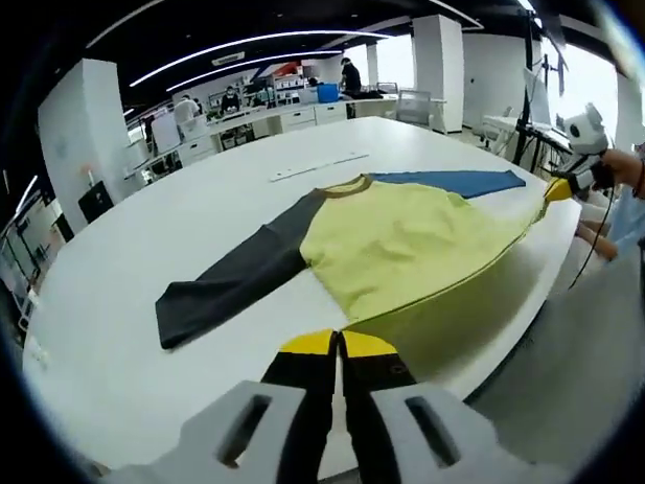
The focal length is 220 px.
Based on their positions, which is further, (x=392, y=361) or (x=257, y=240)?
(x=257, y=240)

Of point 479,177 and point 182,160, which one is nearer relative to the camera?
point 479,177

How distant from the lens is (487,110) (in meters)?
2.93

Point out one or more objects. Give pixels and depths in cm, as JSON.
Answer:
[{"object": "white table", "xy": [147, 254], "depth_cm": 41.6}, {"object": "sweatshirt", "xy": [409, 238], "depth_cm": 30.3}]

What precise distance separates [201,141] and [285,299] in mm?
2286

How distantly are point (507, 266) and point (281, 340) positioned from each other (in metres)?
0.33

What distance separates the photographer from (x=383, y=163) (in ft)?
1.81

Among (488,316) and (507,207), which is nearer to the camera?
(488,316)

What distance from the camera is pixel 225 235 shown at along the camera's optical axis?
0.41 m

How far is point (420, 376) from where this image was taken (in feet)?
0.55

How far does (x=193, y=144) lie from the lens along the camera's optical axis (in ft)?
6.02

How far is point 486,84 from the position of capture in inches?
102.19

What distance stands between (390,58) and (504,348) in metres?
6.16

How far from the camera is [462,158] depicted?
0.54 metres

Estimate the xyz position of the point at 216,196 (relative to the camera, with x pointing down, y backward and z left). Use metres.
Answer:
(-0.129, -0.567, 0.300)

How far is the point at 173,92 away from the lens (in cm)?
384.8

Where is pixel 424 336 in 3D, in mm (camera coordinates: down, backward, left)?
(100, -201, -107)

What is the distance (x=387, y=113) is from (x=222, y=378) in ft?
10.90
